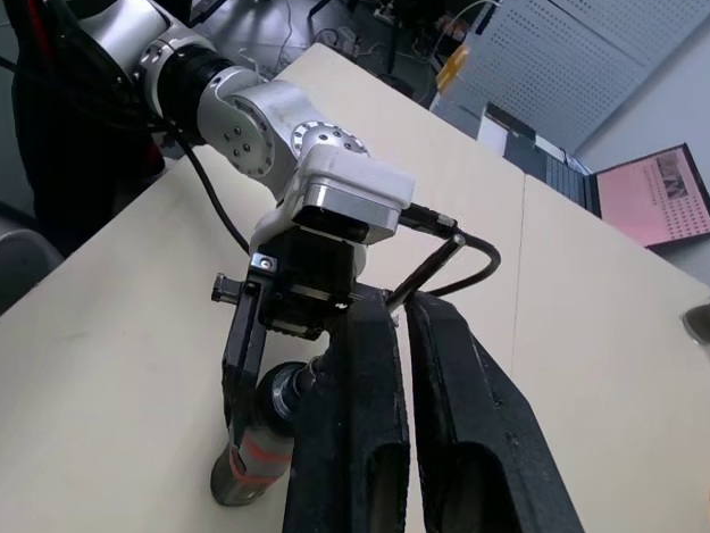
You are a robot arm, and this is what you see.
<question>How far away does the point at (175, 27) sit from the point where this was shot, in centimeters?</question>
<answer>31.9 centimeters</answer>
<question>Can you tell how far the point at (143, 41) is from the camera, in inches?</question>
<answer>12.1 inches</answer>
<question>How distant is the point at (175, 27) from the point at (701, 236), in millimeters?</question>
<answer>1001 millimeters</answer>
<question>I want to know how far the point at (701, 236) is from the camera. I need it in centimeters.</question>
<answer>88.2 centimeters</answer>
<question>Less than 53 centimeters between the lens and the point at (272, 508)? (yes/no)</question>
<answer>yes</answer>
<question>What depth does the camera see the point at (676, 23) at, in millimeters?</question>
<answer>1158 millimeters</answer>
